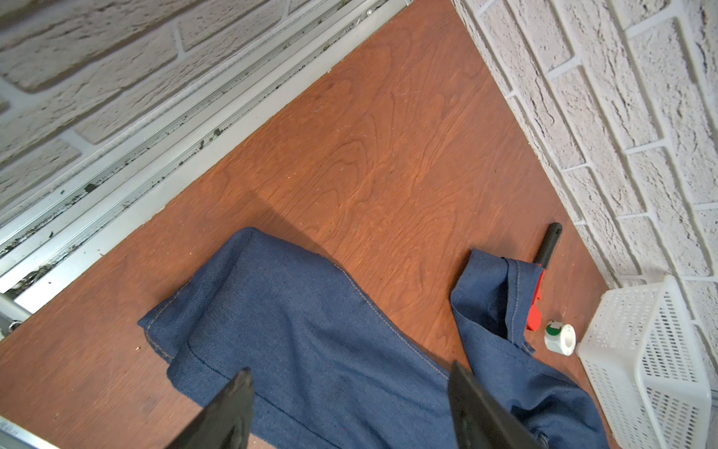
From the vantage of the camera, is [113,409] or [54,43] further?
[113,409]

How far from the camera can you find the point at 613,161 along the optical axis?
17.81 inches

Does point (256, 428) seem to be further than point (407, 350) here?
No

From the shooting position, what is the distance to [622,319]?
51.7 cm

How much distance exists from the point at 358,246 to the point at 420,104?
231 millimetres

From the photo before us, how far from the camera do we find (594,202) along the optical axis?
52.1cm

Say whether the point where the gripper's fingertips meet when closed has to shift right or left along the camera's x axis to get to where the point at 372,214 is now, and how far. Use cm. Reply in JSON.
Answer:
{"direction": "right", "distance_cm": 2.7}

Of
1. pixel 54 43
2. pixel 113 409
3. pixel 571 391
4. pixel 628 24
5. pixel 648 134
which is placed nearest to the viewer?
pixel 54 43

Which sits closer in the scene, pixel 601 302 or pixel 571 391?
pixel 571 391

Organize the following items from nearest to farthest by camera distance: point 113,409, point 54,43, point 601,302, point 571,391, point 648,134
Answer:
point 54,43 → point 113,409 → point 648,134 → point 571,391 → point 601,302

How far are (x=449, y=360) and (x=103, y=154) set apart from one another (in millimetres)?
499

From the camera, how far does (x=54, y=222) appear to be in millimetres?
245

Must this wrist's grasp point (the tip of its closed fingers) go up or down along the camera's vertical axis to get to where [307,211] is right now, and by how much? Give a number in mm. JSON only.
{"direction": "up", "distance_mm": 75}

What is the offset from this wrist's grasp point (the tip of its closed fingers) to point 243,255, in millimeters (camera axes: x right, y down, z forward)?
(-96, -32, 130)

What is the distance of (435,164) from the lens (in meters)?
0.396

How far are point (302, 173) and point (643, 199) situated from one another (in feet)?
2.031

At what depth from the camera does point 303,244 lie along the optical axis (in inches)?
11.73

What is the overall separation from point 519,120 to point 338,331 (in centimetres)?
51.0

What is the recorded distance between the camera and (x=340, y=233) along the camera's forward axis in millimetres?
318

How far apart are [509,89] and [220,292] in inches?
22.38

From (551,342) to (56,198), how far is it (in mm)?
750

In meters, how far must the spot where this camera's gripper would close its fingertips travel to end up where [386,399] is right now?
0.282

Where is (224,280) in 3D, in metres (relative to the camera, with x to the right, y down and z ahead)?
(-0.118, 0.040, 0.232)

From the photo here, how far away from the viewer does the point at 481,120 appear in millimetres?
450

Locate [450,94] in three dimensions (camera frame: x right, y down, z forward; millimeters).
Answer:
(163, -217, 419)

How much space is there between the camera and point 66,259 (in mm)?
225

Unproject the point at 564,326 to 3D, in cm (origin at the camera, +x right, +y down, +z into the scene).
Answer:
(40.6, 16.5, 48.1)
